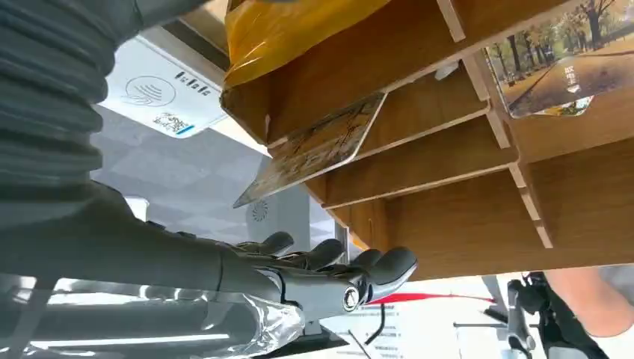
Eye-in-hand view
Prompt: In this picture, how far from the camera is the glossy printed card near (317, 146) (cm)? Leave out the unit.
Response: 11.9

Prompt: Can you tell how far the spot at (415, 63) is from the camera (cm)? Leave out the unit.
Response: 11.4

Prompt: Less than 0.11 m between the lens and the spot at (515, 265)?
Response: No.

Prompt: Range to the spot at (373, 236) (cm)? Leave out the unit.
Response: 21.5

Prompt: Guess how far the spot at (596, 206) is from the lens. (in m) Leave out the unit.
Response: 0.159

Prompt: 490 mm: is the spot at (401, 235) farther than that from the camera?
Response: No.

